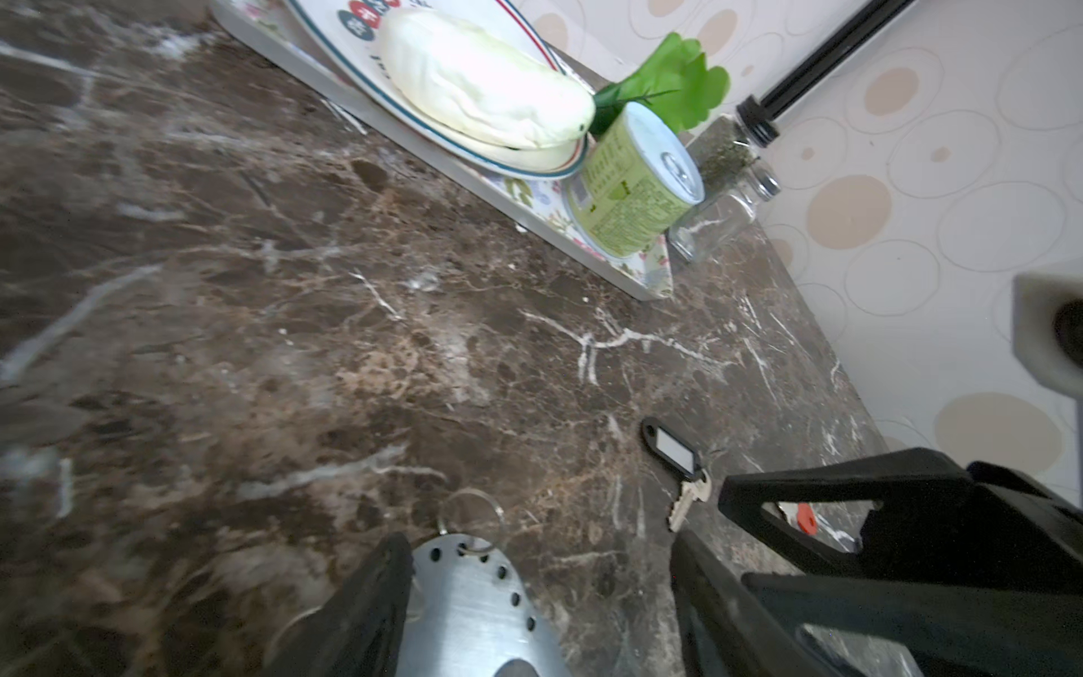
required jaw opening for the green can - 9.0 cm
depth at the green can - 22.8 cm
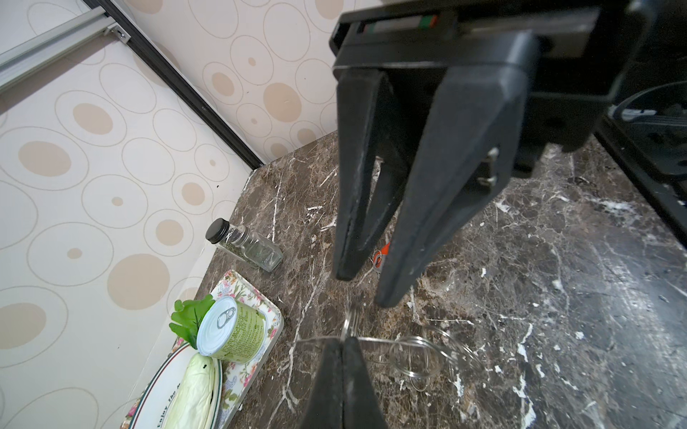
depth at the glossy plate - 39.8 cm
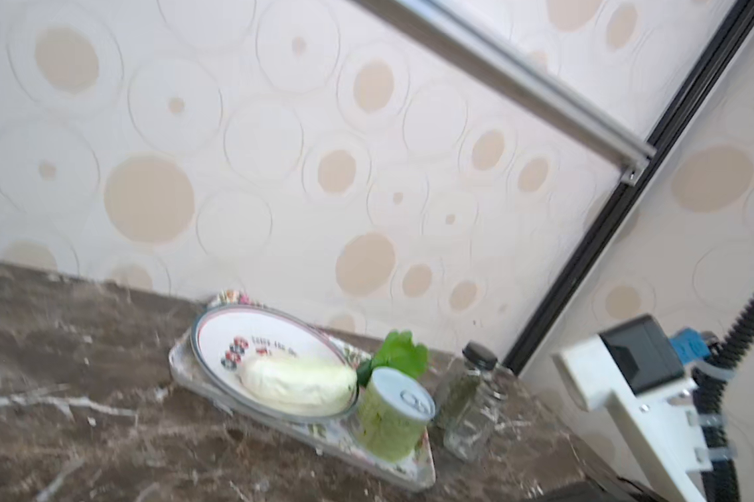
depth at the green can - 44.9 cm
